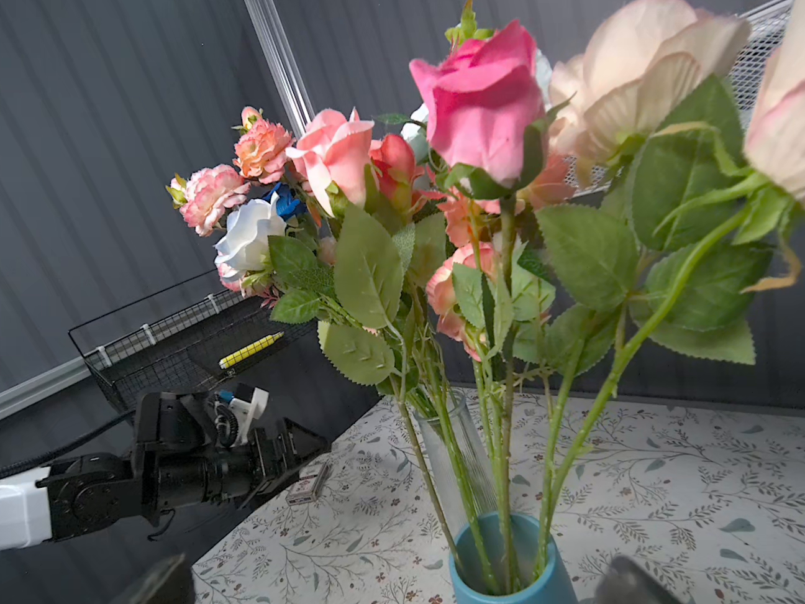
Input: A vertical line starts at the photo's centre and slides sideways. To cross the green leaf at x=590, y=240 before reaching a side edge, which way should it slide, right or left?
Output: right
Input: Which edge of the photo, right or left, is the green leaf at x=590, y=240 farther from?
Output: left
